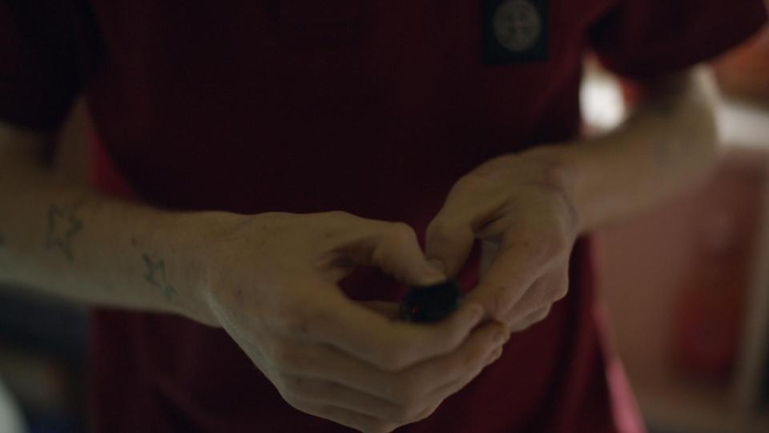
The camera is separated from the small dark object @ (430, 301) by 542 millimeters.
